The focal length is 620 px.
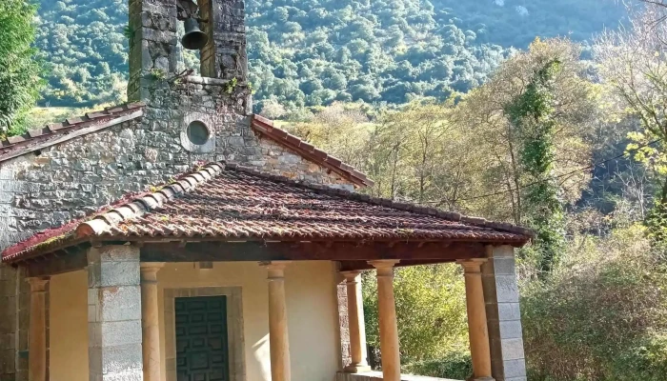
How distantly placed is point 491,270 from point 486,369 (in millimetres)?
1152

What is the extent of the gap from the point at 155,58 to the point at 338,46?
56.3 metres

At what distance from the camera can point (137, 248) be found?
5434 mm

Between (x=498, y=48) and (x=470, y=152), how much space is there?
1912 inches

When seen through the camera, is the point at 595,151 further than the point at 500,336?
Yes

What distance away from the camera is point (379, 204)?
791 centimetres

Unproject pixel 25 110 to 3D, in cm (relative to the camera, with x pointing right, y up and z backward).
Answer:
(-724, 189, -1461)

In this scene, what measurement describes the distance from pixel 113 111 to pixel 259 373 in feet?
13.4

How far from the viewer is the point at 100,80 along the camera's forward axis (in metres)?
45.6

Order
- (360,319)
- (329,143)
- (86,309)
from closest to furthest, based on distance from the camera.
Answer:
1. (86,309)
2. (360,319)
3. (329,143)

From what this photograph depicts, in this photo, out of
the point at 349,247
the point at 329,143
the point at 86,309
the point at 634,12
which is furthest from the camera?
the point at 329,143

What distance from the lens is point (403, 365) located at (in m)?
14.2

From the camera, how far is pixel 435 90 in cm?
5309

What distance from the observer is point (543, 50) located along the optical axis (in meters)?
20.0

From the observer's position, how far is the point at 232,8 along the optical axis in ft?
31.2

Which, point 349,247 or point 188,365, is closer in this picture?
point 349,247

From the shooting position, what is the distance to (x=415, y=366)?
13703 mm

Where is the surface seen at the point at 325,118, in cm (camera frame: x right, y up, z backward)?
(-40, 352, -3048)

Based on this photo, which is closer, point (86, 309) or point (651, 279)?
point (86, 309)

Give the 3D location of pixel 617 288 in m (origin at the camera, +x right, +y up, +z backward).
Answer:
(5.22, -1.79, -11.41)

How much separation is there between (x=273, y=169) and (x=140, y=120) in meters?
2.13

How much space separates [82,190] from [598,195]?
99.8ft

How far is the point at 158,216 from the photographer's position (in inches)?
221
